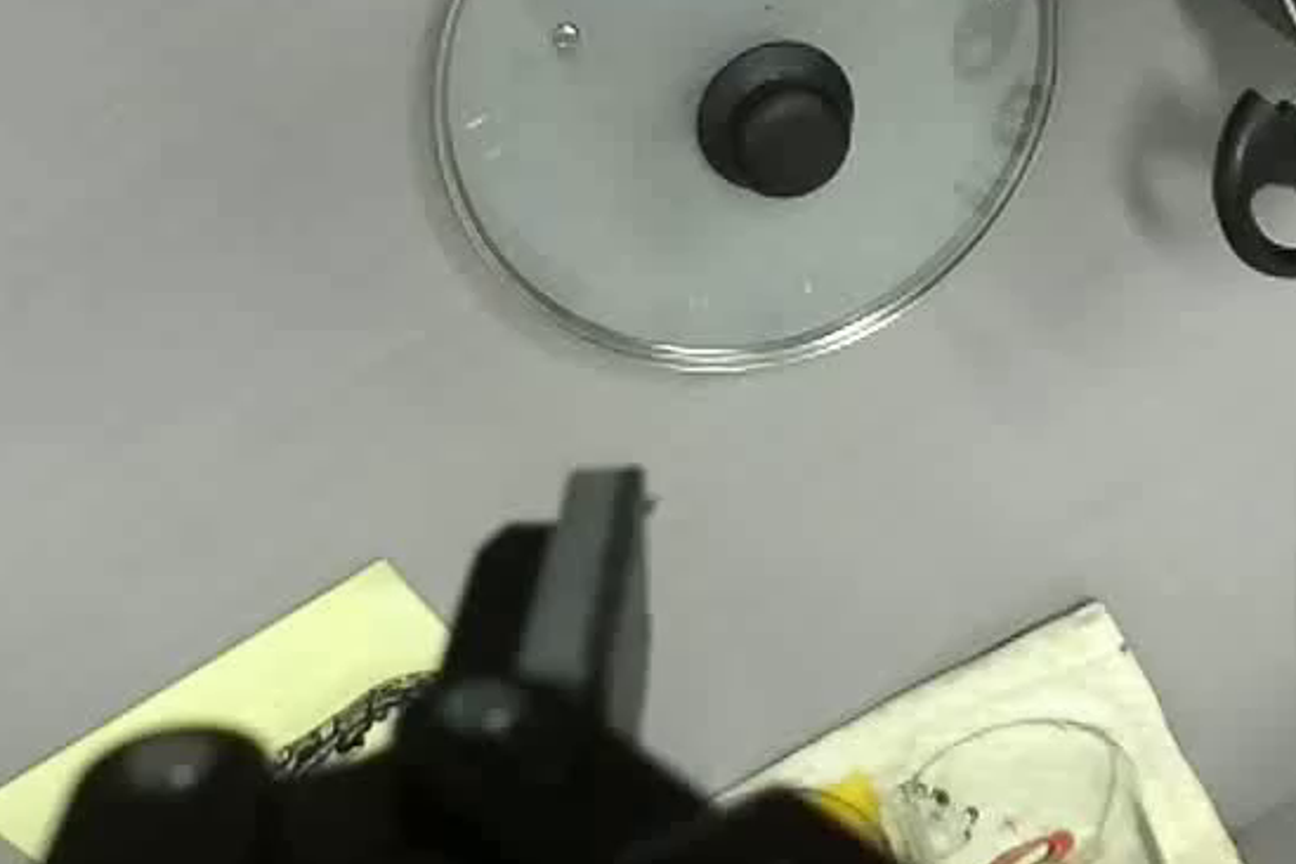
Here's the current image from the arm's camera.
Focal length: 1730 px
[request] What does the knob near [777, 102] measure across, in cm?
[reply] Approximately 5.9 cm.
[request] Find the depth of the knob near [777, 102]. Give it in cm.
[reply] Around 65.0 cm.
